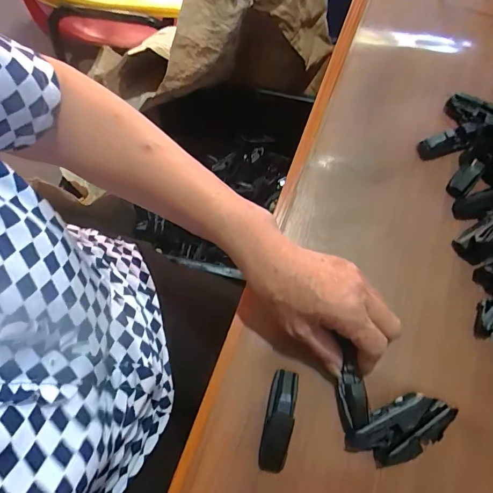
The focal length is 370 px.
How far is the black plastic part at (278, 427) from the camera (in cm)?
29.7
